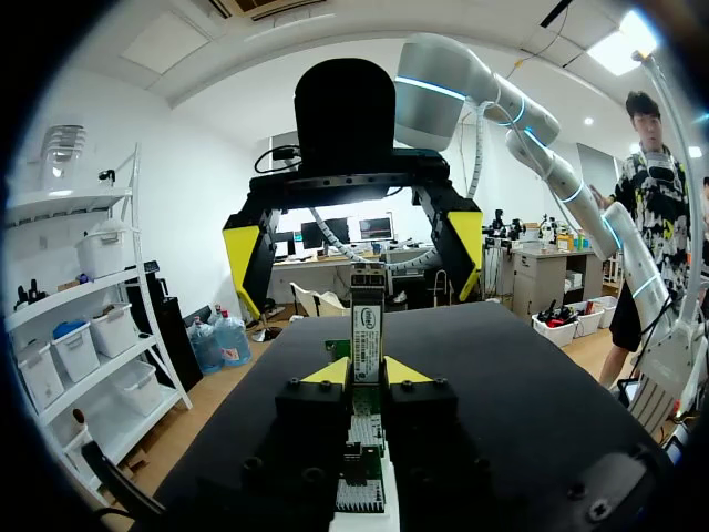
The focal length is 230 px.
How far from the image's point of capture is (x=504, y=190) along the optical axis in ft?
8.788

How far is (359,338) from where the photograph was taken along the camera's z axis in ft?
0.317

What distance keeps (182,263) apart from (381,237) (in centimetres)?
221.9

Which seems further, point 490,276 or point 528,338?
point 490,276

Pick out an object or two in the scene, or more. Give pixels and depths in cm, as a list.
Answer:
- optical module [366, 326]: 9.7 cm

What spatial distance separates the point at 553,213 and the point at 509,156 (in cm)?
102.9

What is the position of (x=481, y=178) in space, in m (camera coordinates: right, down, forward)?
(1.576, -1.254, 2.719)

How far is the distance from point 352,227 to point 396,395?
2813 mm

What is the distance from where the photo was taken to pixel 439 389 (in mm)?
71

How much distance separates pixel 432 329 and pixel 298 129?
21.72 inches

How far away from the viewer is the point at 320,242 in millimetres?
2876

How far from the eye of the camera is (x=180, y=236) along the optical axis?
1693mm

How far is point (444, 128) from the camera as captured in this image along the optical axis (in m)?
0.244

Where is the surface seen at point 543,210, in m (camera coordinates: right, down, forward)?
(2.610, -0.897, 2.604)

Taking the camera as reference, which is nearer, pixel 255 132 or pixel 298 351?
pixel 298 351

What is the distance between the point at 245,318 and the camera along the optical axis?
265.6 cm

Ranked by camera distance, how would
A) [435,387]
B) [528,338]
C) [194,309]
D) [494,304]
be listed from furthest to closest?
[194,309] → [494,304] → [528,338] → [435,387]

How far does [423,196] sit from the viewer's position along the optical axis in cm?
14.2
